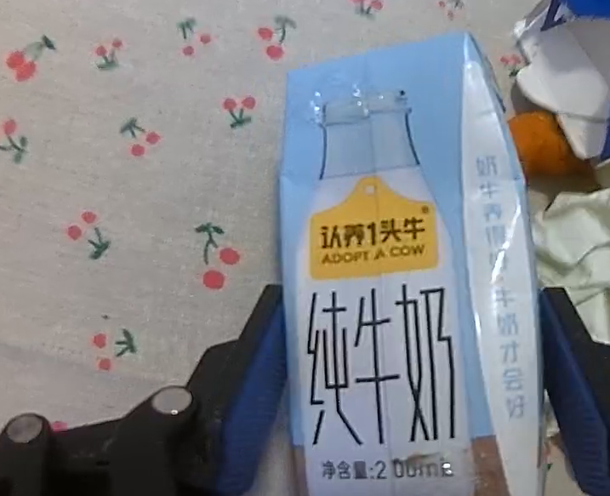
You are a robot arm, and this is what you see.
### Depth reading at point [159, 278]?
That's 0.145 m.

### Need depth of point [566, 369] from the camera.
0.087 m from the camera.

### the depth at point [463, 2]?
Approximately 0.199 m.

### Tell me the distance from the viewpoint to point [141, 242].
The camera is 0.146 m from point [141, 242].

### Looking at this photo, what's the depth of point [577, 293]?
That's 0.127 m.

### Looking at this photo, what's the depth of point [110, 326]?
Roughly 0.138 m from the viewpoint.

